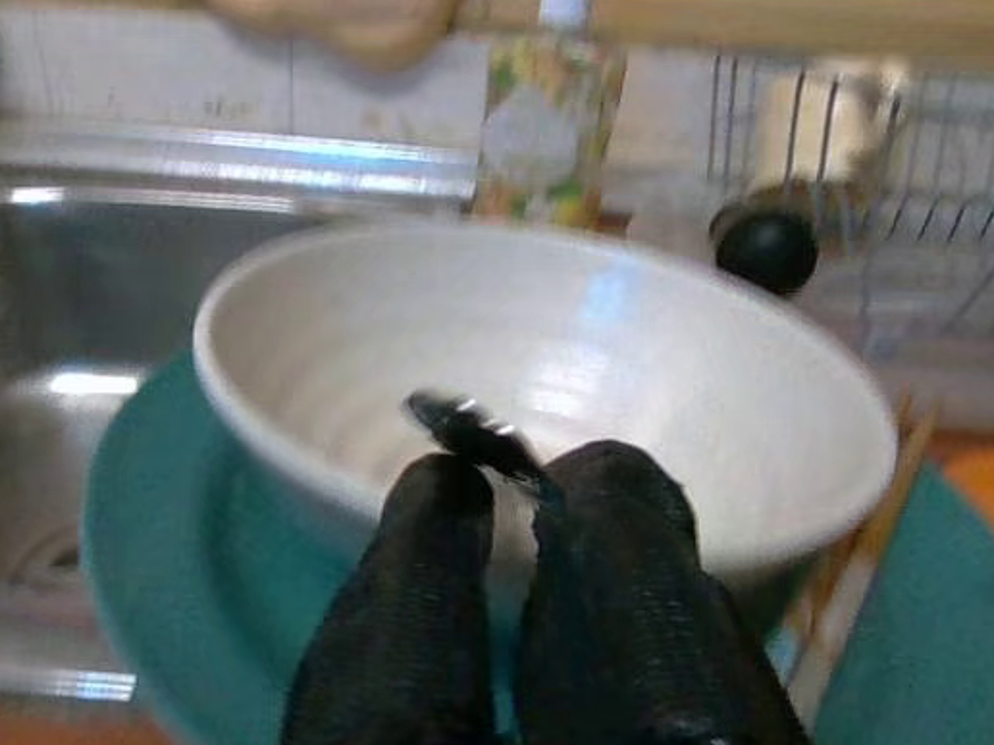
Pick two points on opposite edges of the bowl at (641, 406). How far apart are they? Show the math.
Actual size: about 15.1 cm
Edge pixels: (197, 369), (892, 428)
Size in pixels = sqrt((892 - 197)^2 + (428 - 369)^2) = 697 px
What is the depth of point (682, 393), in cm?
22.8
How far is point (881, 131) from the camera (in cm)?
43.4
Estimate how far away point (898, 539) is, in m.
0.202
